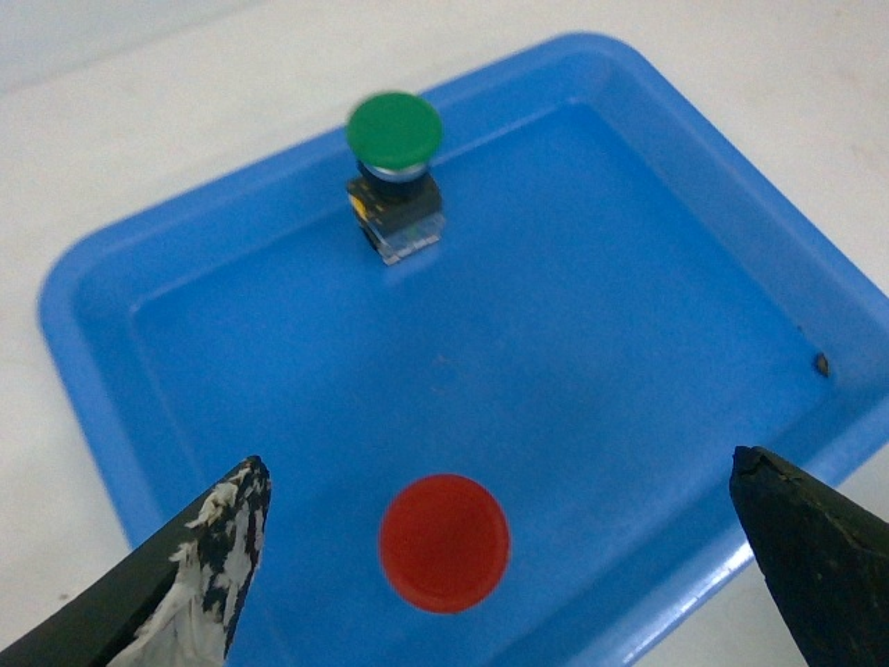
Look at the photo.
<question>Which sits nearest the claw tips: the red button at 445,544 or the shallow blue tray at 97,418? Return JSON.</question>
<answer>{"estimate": "red button"}</answer>
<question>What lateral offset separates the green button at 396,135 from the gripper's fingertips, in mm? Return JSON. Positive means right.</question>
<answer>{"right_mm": -31}</answer>
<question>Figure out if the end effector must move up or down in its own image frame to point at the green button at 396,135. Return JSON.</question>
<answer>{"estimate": "up"}</answer>
